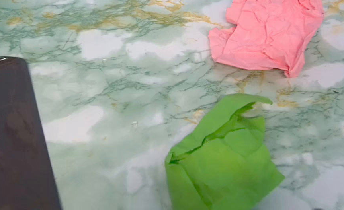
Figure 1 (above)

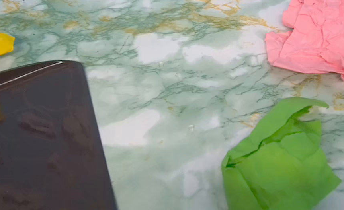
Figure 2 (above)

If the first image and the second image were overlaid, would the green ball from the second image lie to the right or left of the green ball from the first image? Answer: Right
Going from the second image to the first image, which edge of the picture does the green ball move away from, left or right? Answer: Right
